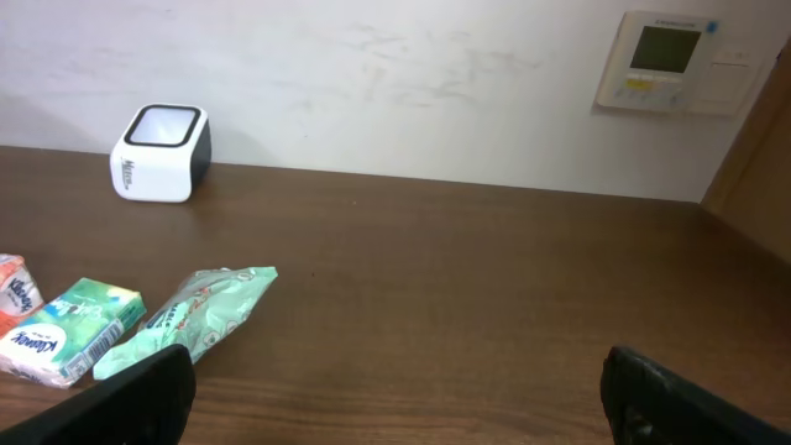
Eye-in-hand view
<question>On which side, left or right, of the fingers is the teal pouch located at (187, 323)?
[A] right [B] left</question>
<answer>[B] left</answer>
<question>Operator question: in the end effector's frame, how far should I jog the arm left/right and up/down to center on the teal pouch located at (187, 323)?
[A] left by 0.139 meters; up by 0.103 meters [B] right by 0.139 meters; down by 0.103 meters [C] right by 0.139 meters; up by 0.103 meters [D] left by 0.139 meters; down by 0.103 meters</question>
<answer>[D] left by 0.139 meters; down by 0.103 meters</answer>
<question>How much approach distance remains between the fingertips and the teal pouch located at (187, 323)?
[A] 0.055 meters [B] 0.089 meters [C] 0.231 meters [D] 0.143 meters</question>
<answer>[D] 0.143 meters</answer>
